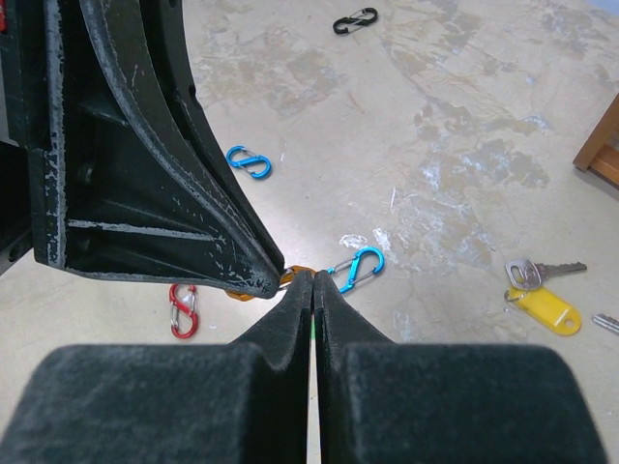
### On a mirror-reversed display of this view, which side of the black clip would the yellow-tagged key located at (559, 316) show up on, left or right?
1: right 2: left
2: left

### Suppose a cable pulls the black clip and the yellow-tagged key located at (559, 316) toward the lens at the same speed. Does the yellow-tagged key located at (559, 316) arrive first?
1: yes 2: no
1: yes

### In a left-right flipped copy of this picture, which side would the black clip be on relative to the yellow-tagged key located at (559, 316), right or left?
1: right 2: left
1: right

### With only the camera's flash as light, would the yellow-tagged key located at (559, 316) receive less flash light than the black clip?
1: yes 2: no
2: no

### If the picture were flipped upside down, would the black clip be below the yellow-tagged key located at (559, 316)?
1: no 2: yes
2: yes

